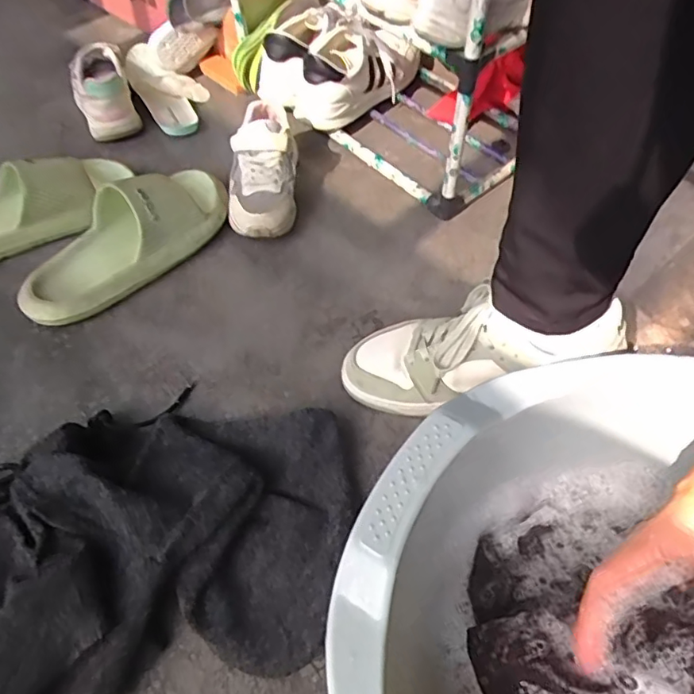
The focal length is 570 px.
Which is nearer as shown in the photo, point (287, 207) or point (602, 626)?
point (602, 626)

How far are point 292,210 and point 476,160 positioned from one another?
10.21 inches

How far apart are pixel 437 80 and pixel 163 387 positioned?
0.609 metres

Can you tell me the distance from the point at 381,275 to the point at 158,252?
9.80 inches

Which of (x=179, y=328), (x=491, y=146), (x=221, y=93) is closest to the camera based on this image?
(x=179, y=328)

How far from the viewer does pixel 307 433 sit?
0.493m

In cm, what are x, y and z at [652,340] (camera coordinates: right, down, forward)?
(31.8, -0.7, 58.9)

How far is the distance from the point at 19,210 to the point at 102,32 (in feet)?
1.581

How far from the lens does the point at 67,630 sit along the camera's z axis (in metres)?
0.387

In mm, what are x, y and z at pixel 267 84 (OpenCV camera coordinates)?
(-111, -363, 784)

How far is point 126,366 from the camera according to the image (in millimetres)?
559

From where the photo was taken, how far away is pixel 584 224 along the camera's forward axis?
352 millimetres

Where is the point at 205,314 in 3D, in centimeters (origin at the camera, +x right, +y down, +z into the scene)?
(-15.5, -3.5, 61.7)

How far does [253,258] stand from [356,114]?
10.81 inches

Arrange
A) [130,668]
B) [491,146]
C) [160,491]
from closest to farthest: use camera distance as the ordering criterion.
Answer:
[130,668] → [160,491] → [491,146]

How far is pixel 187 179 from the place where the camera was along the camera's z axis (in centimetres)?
68.5

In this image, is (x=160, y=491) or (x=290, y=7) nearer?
(x=160, y=491)

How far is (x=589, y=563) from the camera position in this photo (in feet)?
1.314

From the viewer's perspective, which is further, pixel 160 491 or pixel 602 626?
pixel 160 491

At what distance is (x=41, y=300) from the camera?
0.574 metres

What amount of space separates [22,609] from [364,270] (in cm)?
44.3

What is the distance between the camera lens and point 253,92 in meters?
0.827

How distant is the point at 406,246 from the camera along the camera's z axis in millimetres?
668
